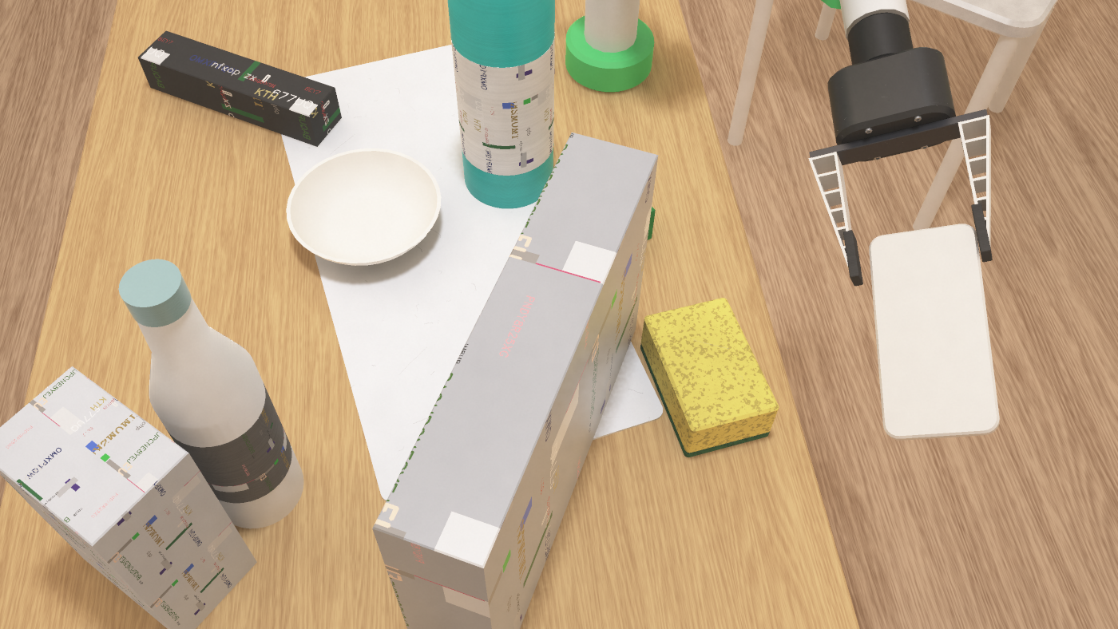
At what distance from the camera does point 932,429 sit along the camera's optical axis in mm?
646

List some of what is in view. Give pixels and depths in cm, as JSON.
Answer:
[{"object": "bottle", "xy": [212, 400], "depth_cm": 54.3}, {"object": "bowl", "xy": [363, 206], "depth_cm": 82.0}]

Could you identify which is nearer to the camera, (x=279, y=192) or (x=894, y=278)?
(x=894, y=278)

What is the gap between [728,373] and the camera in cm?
68.9

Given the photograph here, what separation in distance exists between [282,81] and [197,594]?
45.3 cm

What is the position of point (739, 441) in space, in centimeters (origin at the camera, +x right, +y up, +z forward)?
(12.7, -8.9, 69.8)

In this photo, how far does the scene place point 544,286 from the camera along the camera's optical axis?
1.785ft

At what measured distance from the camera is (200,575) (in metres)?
0.595

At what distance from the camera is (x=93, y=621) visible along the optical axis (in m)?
0.624

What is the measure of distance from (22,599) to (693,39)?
1750 mm

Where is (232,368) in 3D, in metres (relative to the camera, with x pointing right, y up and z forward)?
(-0.180, -0.030, 0.549)

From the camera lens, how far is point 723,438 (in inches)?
27.03

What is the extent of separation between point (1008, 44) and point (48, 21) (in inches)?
73.22

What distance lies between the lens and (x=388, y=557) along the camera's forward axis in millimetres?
487

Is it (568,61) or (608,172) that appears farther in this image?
(568,61)

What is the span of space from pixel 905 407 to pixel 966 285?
9.3 centimetres

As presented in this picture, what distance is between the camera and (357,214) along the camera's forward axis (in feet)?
2.675
